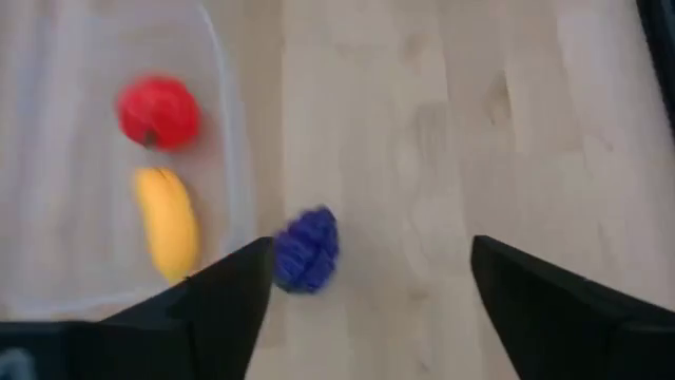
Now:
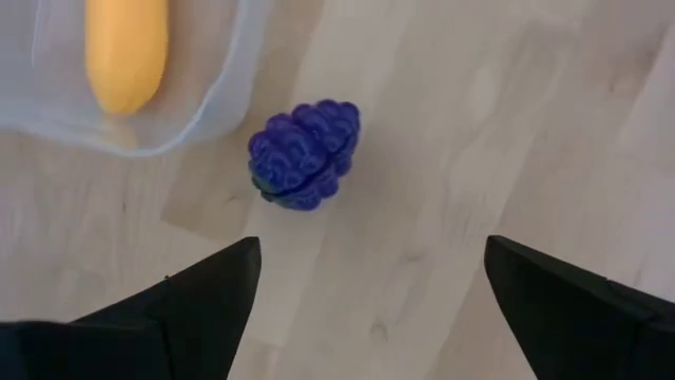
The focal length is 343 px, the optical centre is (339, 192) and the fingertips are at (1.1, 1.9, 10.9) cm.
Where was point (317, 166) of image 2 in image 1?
[312, 255]
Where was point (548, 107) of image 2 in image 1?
[458, 153]
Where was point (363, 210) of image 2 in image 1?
[363, 278]
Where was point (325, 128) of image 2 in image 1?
[309, 229]
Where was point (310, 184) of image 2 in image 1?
[311, 268]
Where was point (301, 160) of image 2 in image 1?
[301, 255]
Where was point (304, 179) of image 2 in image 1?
[305, 265]
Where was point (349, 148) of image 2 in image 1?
[332, 237]
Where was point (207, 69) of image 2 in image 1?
[224, 226]
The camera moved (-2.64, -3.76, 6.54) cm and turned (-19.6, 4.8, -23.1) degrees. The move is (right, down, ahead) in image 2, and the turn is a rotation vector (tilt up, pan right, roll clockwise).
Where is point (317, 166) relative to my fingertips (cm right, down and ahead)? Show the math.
Match in image 1: (312, 255)
Lens distortion: small
With the camera's turn undone = (312, 255) rotated by (19.6, -4.8, 23.1) degrees = (284, 118)
Shift in y = 118 - 166 = -48 px
Pixels from centre = 118 - 192 = -74 px
Depth = (focal length × move down - pixels from centre × move ahead) / shift = (343 × (-3.76) - (-74) × 6.54) / (-48) = (-1289.68 - (-483.96)) / (-48) = -805.72 / (-48) = 16.8 cm
Right of the camera = (x - centre x) × depth / focal length = (317 - 339) × 16.8 / 343 = -1.1 cm
Down from the camera = (y - centre y) × depth / focal length = (166 - 192) × 16.8 / 343 = -1.3 cm
From the fingertips = (right, down, depth) - fingertips = (-1.1, -1.3, 16.8) - (1.1, 1.9, 10.9) = (-2.2, -3.2, 5.9) cm
Between the fingers? no
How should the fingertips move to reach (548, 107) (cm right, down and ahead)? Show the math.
Match in image 1: (458, 153)
Lens distortion: small
With the camera's turn undone = (458, 153) rotated by (19.6, -4.8, 23.1) degrees = (465, 80)
Shift in x = 465 - 548 = -83 px
Pixels from centre = 465 - 339 = 126 px
Depth = (focal length × move right - pixels from centre × move ahead) / shift = (343 × (-2.64) - 126 × 6.54) / (-83) = (-905.52 - 824.04) / (-83) = -1729.56 / (-83) = 20.8 cm
Right of the camera = (x - centre x) × depth / focal length = (548 - 339) × 20.8 / 343 = 12.7 cm
Down from the camera = (y - centre y) × depth / focal length = (107 - 192) × 20.8 / 343 = -5.2 cm
From the fingertips = (right, down, depth) - fingertips = (12.7, -5.2, 20.8) - (1.1, 1.9, 10.9) = (11.6, -7.1, 9.9) cm
Between the fingers? no
